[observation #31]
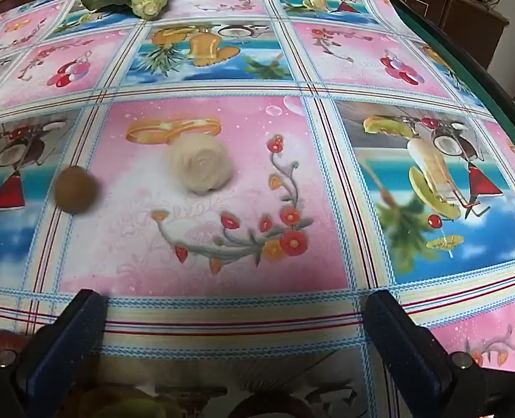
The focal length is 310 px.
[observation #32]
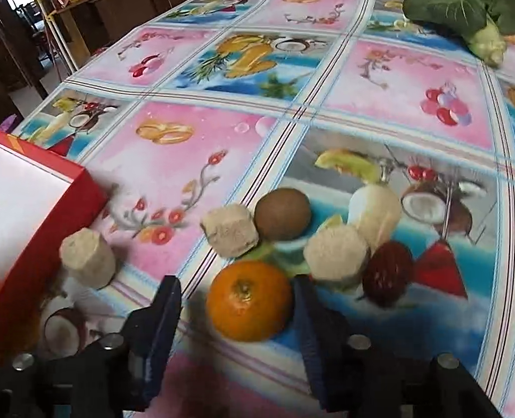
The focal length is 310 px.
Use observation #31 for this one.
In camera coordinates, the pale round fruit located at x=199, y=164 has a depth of 151 millimetres.
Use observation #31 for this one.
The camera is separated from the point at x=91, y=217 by 129 millimetres.
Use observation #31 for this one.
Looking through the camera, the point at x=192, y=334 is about 104 millimetres away.
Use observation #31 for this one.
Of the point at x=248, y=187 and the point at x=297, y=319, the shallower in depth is the point at x=297, y=319.
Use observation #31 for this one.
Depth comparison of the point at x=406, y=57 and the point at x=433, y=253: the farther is the point at x=406, y=57.
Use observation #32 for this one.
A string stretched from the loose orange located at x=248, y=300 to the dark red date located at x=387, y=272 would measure 54 millimetres.
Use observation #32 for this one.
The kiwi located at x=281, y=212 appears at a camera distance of 132 millimetres.
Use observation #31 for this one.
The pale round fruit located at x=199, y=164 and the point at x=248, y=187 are 28 millimetres apart.
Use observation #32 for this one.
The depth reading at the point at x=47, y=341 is 124 millimetres.
